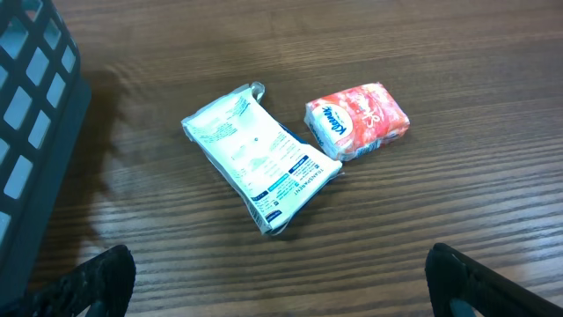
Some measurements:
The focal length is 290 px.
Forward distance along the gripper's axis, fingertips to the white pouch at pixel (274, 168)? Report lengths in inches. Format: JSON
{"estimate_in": 5}

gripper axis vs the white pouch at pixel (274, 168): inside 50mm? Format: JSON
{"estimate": true}

